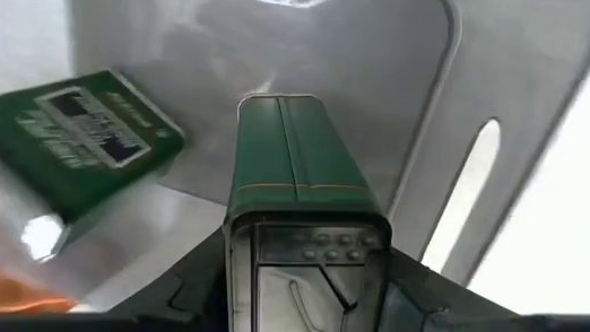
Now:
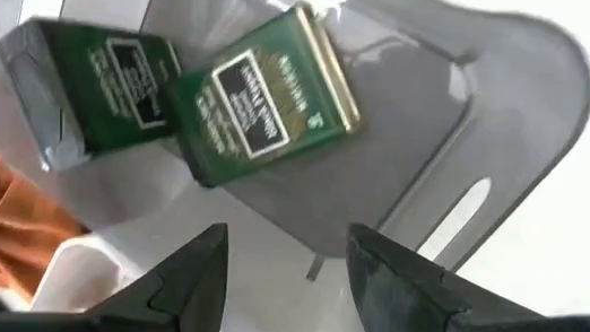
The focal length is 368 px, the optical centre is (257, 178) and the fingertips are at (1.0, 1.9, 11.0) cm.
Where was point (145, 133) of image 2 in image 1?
[124, 173]
